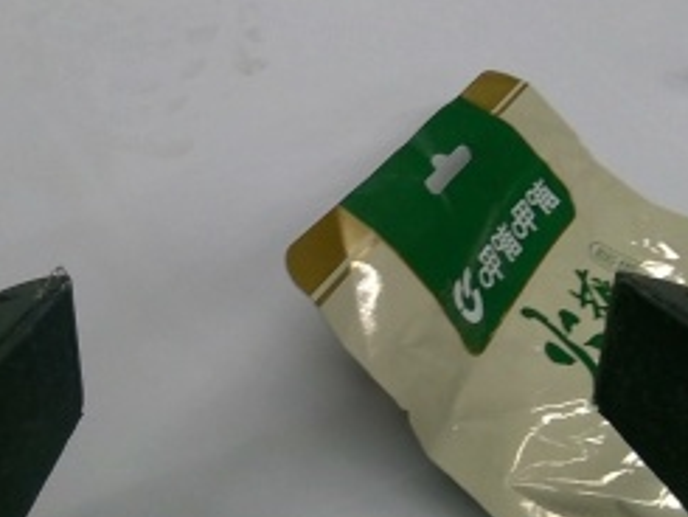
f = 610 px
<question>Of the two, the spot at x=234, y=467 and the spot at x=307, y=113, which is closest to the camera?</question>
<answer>spot at x=234, y=467</answer>
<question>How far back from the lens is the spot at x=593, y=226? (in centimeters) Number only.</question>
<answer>20.1</answer>
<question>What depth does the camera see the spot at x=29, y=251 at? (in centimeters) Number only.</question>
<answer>17.0</answer>
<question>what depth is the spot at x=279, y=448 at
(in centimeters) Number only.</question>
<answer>14.3</answer>
